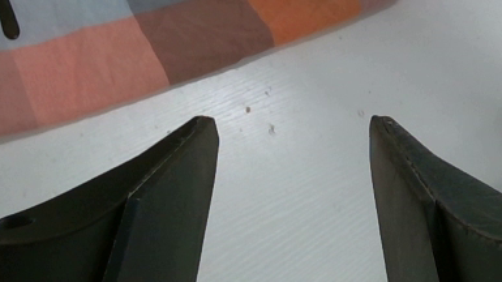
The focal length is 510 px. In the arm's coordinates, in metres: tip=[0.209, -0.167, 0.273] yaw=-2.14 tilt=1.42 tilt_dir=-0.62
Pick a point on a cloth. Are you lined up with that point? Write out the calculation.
Cloth: pixel (111, 37)
Spot straight below the gripper: (190, 270)
Gap right in the image: about -0.088 m
Gap up in the image: about 0.180 m
Image right, in the arm's axes = (cos(yaw), sin(yaw)) = (cos(-2.14), sin(-2.14)) = (-0.539, -0.842)
Image up, in the arm's axes = (-sin(yaw), cos(yaw)) = (0.842, -0.539)
Move = gap right * image right + gap up * image up = -0.088 * (-0.539, -0.842) + 0.180 * (0.842, -0.539) = (0.199, -0.023) m
Goal = tip + move = (0.209, -0.167) + (0.199, -0.023) = (0.408, -0.190) m
Length of the move = sqrt(0.199^2 + (-0.023)^2) = 0.200 m
Lined up (within 0.02 m)? 0.200 >= 0.02, so no
